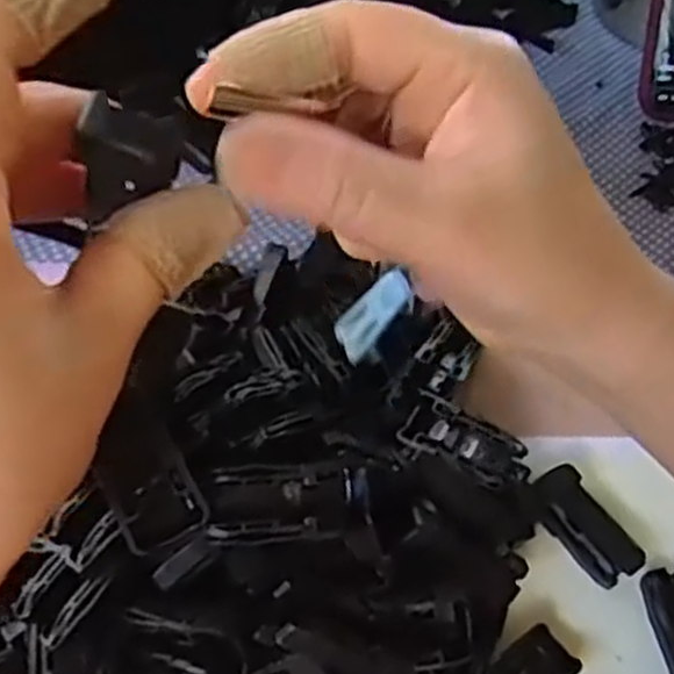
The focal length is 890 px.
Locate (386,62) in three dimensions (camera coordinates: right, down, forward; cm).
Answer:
(1.2, -6.5, 21.1)

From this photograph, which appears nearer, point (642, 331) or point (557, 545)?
point (642, 331)

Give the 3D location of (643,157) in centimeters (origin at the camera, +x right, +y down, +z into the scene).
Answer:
(16.0, -9.4, 45.2)

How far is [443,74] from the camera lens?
208 millimetres

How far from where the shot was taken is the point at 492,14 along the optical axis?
511mm

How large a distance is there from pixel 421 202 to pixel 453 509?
13.8 centimetres

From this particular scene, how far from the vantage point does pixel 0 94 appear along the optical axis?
0.165 meters

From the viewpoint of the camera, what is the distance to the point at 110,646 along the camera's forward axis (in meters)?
0.255

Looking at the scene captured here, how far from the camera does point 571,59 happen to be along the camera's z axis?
49.7cm

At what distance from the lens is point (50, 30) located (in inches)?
6.83

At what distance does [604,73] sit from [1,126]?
15.81 inches

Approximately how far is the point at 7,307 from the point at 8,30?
1.94 inches

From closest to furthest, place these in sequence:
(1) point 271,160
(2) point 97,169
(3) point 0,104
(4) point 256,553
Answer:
(3) point 0,104 < (1) point 271,160 < (2) point 97,169 < (4) point 256,553

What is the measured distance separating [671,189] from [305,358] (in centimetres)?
21.3

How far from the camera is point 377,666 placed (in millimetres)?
233

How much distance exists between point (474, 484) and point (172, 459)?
0.116 meters

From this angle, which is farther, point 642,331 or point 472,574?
point 472,574

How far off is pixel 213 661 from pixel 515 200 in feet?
0.455

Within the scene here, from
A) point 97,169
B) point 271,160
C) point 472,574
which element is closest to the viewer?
point 271,160

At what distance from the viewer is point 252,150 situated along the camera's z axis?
18.5 centimetres

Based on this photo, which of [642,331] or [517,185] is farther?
[642,331]

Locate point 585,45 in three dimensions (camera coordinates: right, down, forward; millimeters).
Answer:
(144, -169, 504)

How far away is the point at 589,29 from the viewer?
1.684 ft
